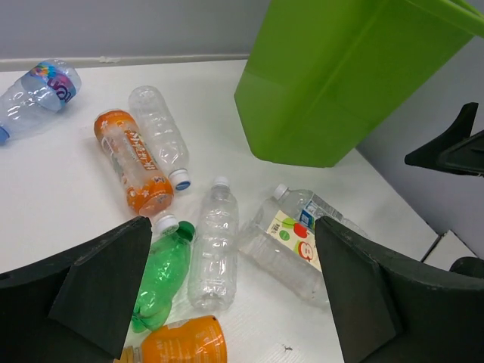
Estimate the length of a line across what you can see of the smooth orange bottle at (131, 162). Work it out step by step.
Real span ≈ 5.6 cm
Endpoints: (115, 171), (149, 154)
Span in the image = √((149 - 115)² + (171 - 154)²) = 38 px
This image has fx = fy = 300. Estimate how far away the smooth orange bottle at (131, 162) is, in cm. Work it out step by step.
Distance from the camera = focal length × real span / span in the image = 300 × 5.6 / 38 = 44.2 cm
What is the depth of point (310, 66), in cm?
47.1
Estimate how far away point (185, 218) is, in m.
0.478
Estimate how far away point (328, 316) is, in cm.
47.8
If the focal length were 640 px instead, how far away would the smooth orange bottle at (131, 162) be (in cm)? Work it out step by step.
Distance from the camera = focal length × real span / span in the image = 640 × 5.6 / 38 = 94.3 cm
